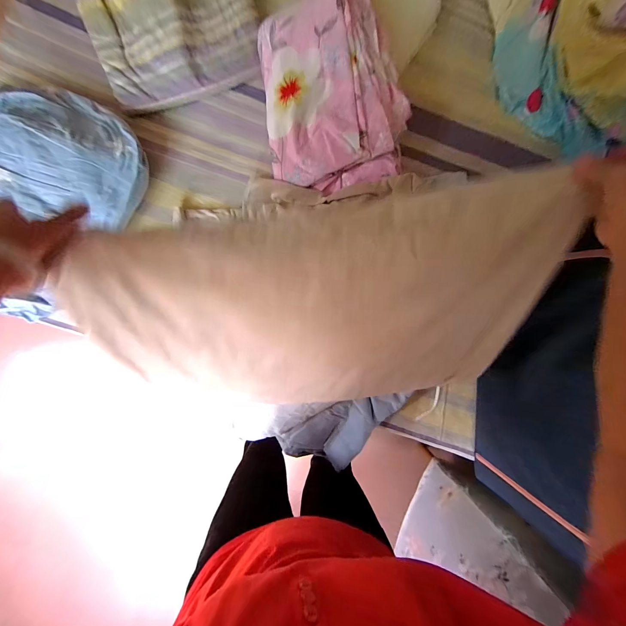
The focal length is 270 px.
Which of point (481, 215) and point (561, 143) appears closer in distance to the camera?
point (481, 215)

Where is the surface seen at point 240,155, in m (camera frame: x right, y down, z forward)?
(-0.193, -0.421, 0.732)

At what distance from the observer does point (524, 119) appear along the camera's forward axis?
74.6cm

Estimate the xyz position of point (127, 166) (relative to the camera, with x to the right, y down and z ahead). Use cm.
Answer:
(-39.3, -31.1, 58.2)

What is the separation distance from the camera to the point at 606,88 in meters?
0.673

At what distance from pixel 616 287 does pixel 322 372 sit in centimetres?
35.7

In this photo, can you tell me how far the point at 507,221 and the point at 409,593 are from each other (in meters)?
0.378

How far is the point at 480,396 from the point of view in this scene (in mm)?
710

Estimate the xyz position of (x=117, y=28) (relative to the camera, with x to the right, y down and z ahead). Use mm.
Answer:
(-447, -651, 628)

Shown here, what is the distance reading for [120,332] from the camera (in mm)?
367

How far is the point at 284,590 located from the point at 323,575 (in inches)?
1.66

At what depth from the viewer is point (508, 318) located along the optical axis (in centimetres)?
41.8

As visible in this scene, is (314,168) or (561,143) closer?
(314,168)

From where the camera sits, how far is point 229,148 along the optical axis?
724 mm

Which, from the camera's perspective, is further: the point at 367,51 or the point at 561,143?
the point at 561,143

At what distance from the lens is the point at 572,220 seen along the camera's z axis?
31.9 cm

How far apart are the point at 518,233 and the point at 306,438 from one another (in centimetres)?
55.8

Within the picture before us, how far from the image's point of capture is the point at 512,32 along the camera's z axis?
2.368 feet

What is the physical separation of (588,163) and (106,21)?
38.49 inches

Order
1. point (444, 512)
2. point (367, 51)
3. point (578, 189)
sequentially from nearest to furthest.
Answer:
point (578, 189) → point (367, 51) → point (444, 512)

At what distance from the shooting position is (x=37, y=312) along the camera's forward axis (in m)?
0.587

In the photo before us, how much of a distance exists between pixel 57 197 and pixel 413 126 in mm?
833

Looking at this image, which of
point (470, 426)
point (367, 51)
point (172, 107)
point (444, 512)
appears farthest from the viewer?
point (444, 512)
